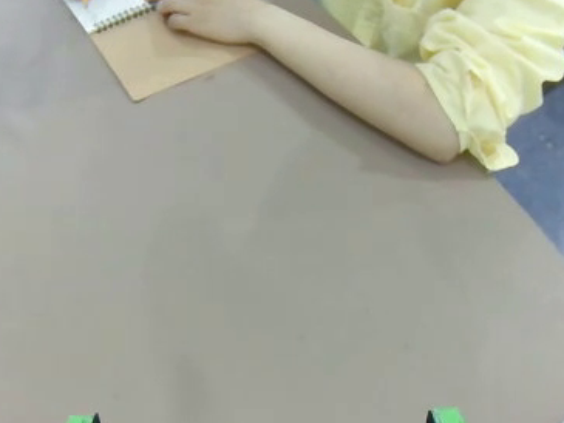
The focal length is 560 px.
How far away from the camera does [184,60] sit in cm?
63.2

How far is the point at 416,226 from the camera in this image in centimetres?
54.0

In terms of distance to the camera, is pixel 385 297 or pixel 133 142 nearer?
pixel 385 297

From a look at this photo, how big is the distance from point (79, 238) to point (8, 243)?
7.4cm

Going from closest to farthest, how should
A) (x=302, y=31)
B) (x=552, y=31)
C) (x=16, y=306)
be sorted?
(x=16, y=306), (x=552, y=31), (x=302, y=31)

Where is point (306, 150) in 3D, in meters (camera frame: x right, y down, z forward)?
(0.025, -0.063, 0.577)

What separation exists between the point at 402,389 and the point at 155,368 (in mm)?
212

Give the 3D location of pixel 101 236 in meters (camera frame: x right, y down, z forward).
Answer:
(-0.170, 0.022, 0.511)

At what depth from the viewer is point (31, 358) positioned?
445mm

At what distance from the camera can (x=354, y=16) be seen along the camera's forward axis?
2.501ft

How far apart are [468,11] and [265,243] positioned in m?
0.320

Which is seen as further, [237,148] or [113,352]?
[237,148]

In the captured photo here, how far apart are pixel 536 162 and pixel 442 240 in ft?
4.794

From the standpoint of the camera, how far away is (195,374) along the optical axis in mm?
451

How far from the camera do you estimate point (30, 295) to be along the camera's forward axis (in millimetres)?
475

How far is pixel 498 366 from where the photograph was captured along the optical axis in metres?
0.472

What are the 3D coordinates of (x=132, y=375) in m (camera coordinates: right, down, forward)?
(-0.126, 0.137, 0.446)

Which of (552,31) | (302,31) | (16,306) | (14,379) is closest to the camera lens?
(14,379)

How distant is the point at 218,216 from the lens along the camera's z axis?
530mm

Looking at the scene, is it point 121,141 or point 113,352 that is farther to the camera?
point 121,141

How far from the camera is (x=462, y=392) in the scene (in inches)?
18.01

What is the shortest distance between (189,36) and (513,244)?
43.9cm

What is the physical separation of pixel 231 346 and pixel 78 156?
0.842 feet
